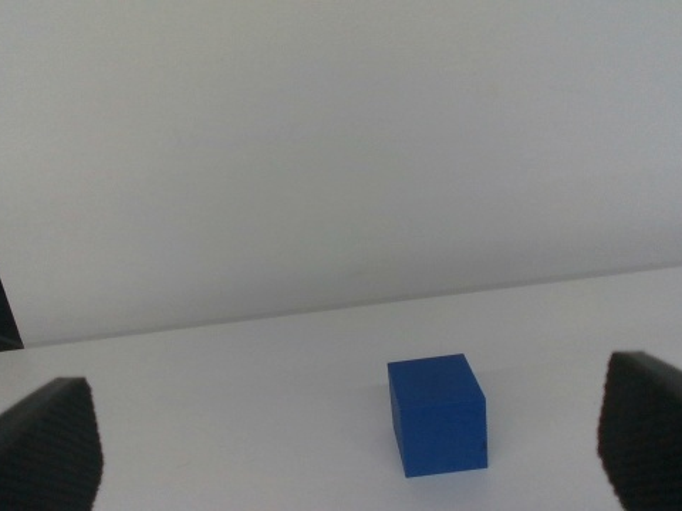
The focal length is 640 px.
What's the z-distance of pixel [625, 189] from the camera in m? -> I'd estimate 0.624 meters.
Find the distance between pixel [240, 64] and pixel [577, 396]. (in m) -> Just about 0.376 meters.
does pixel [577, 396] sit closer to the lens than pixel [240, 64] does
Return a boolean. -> True
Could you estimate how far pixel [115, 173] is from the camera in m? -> 0.580 meters from the camera.
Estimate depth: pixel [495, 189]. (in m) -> The depth is 0.614 meters.
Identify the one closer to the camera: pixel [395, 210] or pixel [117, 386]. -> The closer one is pixel [117, 386].
